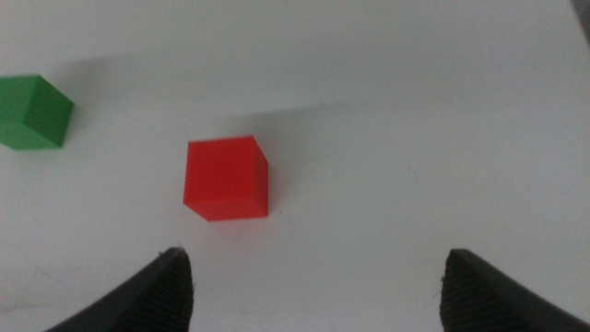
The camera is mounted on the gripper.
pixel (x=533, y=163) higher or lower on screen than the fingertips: higher
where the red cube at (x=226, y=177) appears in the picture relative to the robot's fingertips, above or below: above
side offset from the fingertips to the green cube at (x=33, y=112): 23.3 cm left
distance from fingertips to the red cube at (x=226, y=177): 18.5 cm
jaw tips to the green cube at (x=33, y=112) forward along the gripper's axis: 25.3 cm
